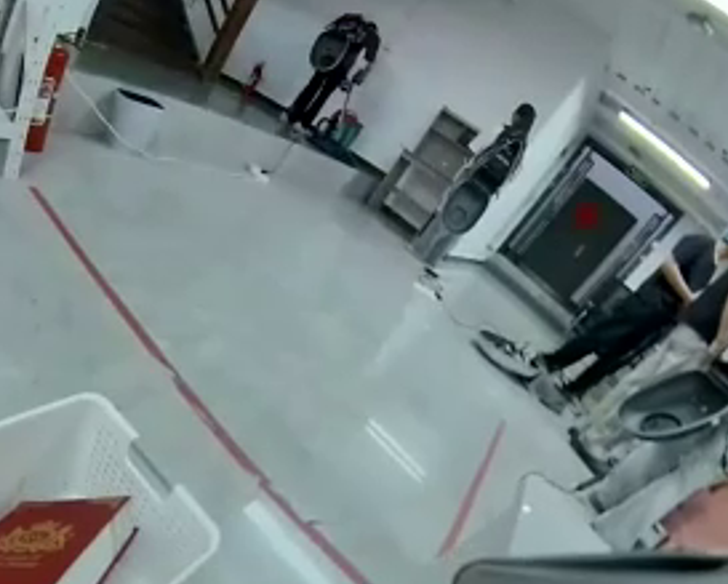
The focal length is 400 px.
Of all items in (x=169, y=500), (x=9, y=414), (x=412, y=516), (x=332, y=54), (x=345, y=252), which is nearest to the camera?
(x=169, y=500)

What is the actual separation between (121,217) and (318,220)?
147.4cm

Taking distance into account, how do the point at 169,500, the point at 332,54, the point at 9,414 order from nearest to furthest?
the point at 169,500, the point at 9,414, the point at 332,54

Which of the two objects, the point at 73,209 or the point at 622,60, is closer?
the point at 73,209

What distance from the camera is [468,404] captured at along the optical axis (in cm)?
158.9

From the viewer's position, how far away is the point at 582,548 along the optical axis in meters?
0.34

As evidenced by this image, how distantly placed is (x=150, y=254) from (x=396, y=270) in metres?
1.72

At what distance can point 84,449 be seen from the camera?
42.7 cm

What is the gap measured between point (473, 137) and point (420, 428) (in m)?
3.53

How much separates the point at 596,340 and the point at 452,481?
6.485ft

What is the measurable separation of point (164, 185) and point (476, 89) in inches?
134.33

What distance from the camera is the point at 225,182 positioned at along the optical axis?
2200 mm

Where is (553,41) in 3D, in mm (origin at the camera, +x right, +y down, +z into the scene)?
(1829, -2513, 3655)

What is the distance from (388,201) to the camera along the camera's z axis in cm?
440.1

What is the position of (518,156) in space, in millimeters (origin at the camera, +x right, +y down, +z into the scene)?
(1187, -1081, 3097)

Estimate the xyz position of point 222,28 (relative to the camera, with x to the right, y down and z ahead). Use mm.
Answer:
(-1344, -2724, 3753)

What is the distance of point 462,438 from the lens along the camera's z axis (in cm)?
132.7

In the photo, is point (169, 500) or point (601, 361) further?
point (601, 361)

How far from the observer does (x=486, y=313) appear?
336.0cm

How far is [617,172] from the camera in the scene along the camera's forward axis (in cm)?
594.6

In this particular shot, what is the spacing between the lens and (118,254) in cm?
106.7

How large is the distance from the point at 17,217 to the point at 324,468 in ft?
3.60
